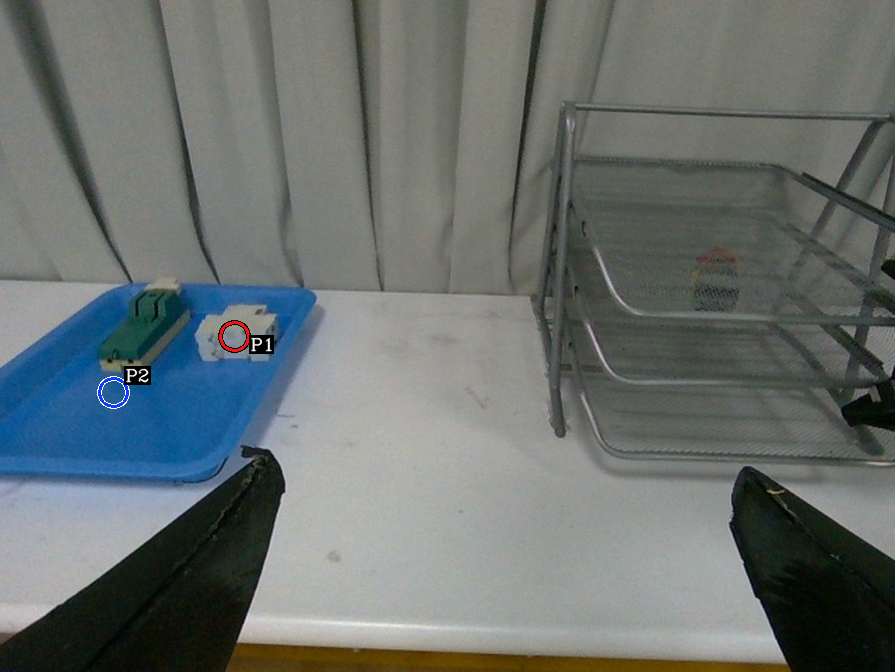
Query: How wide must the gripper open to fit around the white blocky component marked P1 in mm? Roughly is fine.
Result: 84mm
